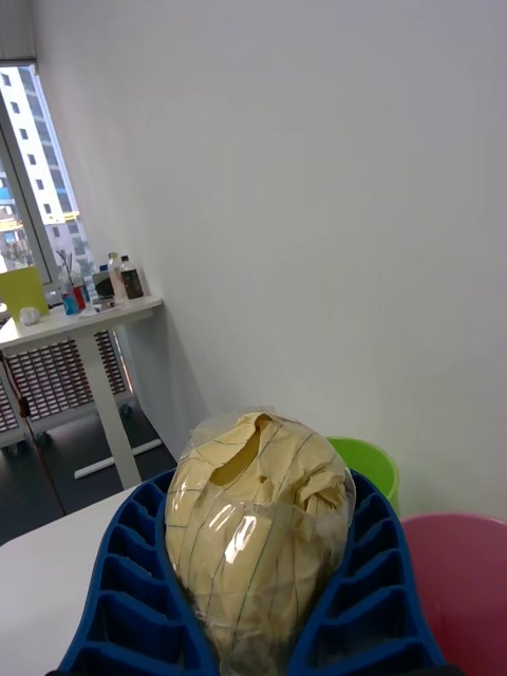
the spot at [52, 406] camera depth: 340 cm
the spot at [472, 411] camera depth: 43 cm
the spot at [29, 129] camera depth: 277 cm
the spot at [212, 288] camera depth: 104 cm
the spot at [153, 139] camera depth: 111 cm
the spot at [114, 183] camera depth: 168 cm
